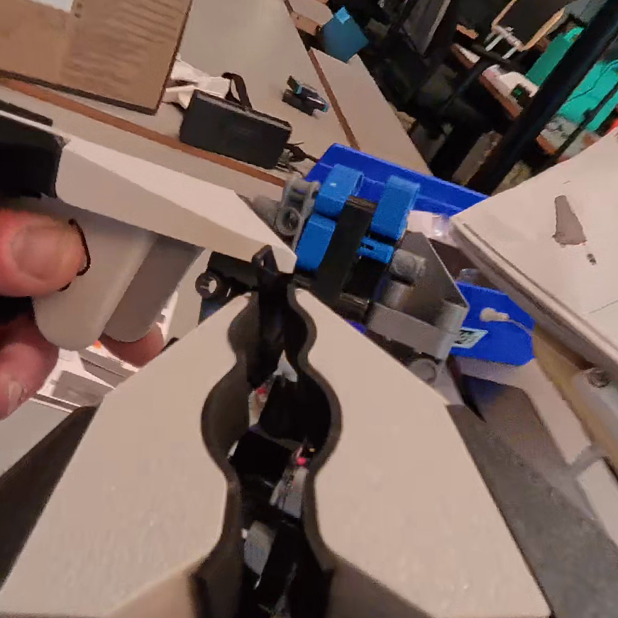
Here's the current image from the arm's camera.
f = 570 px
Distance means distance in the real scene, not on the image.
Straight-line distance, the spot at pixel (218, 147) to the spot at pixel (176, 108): 9.8cm.
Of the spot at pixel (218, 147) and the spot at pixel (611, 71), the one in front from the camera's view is the spot at pixel (218, 147).
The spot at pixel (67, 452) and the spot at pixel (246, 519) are 7.2cm apart.
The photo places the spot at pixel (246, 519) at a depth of 14.2cm.
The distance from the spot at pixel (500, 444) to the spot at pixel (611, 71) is 331.1cm.
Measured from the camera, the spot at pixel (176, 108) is 74.6cm away.
